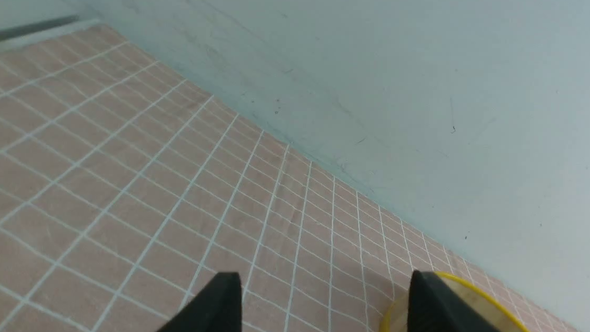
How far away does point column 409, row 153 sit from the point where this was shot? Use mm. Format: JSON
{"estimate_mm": 805}
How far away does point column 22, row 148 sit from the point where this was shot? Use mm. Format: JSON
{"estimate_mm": 424}
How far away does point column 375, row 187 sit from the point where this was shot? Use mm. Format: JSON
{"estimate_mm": 835}
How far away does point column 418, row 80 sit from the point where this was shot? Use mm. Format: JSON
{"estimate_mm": 753}
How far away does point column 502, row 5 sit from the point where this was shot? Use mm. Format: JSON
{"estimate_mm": 690}
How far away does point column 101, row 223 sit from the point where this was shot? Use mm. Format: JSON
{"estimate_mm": 409}
